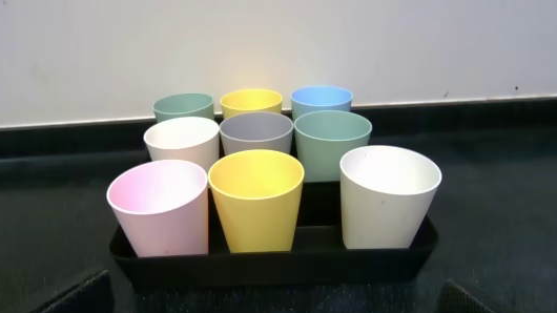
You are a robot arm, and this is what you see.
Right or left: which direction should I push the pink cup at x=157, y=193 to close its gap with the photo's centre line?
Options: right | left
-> right
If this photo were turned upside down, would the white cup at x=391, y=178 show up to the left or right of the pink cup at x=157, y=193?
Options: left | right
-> left
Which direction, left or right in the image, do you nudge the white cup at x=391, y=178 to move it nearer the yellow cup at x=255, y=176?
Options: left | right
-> left
